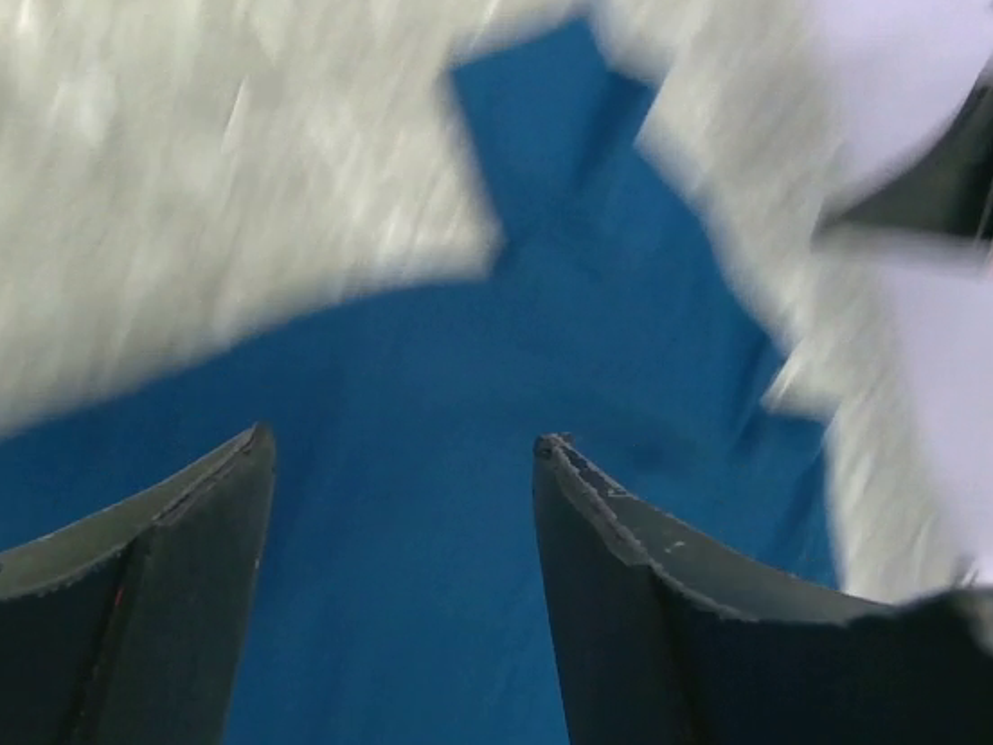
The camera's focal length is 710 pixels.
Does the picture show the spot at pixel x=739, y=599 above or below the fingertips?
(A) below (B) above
A
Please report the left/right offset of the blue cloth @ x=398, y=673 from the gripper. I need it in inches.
0.4 in left
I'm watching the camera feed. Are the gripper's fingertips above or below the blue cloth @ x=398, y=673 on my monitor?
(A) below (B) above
B
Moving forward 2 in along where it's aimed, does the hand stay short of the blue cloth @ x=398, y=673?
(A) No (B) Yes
A
